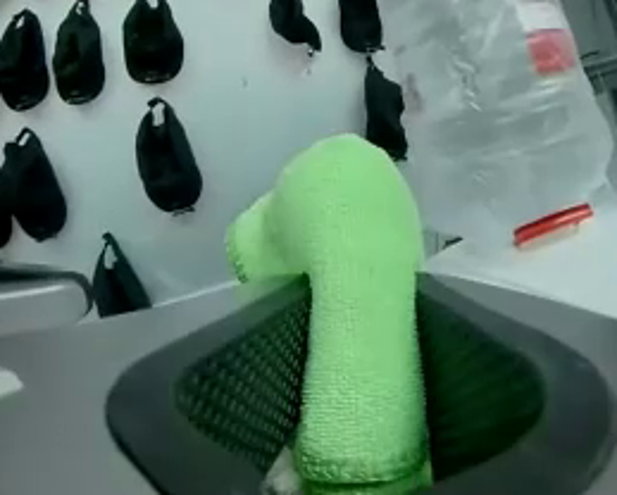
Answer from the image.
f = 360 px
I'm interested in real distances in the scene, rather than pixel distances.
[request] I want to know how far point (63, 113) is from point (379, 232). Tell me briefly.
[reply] About 988 millimetres.
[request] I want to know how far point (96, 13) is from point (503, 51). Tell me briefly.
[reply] About 982 millimetres.
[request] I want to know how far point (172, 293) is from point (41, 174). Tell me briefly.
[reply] About 413 millimetres.
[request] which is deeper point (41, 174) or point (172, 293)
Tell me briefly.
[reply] Point (172, 293) is more distant.
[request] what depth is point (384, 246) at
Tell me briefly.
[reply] It's 102 millimetres away.
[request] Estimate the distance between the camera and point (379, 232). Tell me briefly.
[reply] The depth is 102 millimetres.
